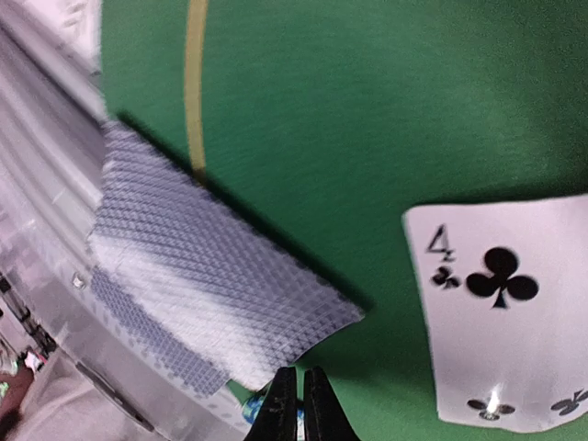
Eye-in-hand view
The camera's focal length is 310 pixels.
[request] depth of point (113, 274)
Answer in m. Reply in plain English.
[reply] The distance between the lens and point (113, 274) is 0.094 meters.
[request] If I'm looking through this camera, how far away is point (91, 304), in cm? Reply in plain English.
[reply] The camera is separated from point (91, 304) by 16.6 centimeters.
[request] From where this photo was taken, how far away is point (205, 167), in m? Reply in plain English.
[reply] Point (205, 167) lies at roughly 0.070 meters from the camera.
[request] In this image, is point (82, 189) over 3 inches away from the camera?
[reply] Yep.
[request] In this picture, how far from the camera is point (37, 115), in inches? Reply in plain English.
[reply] Along the camera's viewing axis, point (37, 115) is 3.8 inches out.
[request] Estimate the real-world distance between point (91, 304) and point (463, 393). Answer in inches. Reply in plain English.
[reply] As the crow flies, point (91, 304) to point (463, 393) is 8.0 inches.
